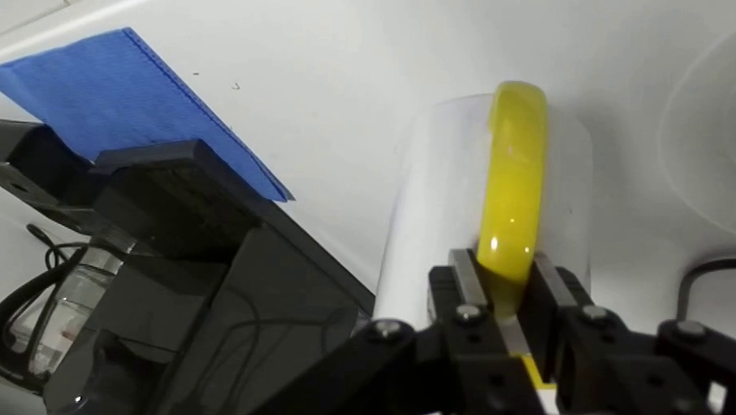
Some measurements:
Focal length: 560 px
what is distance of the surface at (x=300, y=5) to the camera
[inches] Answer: 12.0
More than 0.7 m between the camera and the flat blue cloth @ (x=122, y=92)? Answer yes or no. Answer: no
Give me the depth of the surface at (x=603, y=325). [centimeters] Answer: 12.1
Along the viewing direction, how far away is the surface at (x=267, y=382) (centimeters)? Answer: 53.2
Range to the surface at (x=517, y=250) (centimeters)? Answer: 15.4
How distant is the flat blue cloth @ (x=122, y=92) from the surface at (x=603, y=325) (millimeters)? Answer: 432
